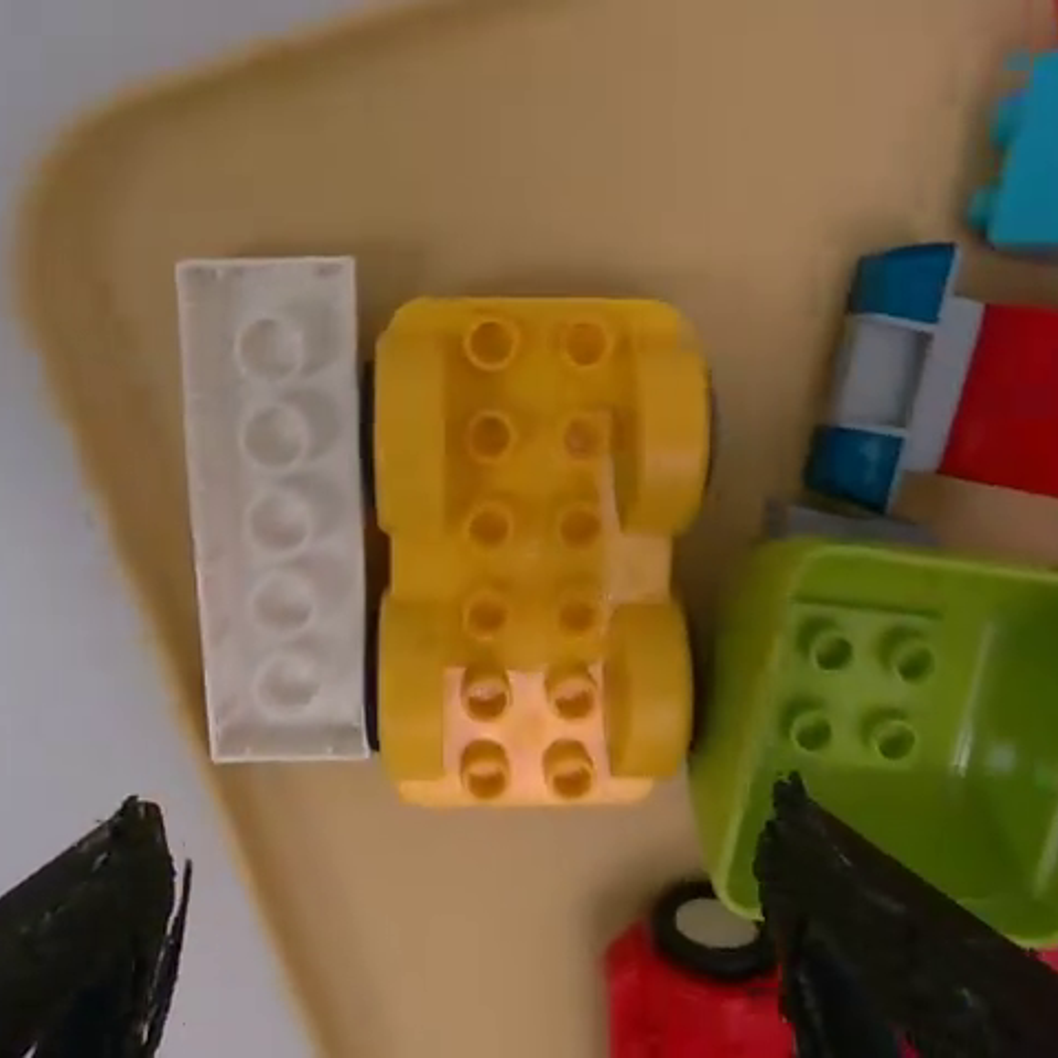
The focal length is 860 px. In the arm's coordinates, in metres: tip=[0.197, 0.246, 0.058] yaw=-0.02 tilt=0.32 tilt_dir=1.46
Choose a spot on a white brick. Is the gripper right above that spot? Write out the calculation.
White brick: at (276, 508)
Going straight down, the gripper lands at: (442, 682)
Gap right in the image ~ -0.031 m
Gap up in the image ~ 0.030 m
Image right, in the arm's axes = (cos(yaw), sin(yaw)) = (cos(-0.02), sin(-0.02)) = (1.000, -0.020)
Image up, in the arm's axes = (-sin(yaw), cos(yaw)) = (0.020, 1.000)
Move = gap right * image right + gap up * image up = -0.031 * (1.000, -0.020) + 0.030 * (0.020, 1.000) = (-0.030, 0.031) m
Target = tip + move = (0.197, 0.246) + (-0.030, 0.031) = (0.167, 0.277) m
Distance to move = sqrt((-0.030)**2 + 0.031**2) = 0.043 m
Lined up (within 0.02 m)? 0.043 >= 0.02, so no
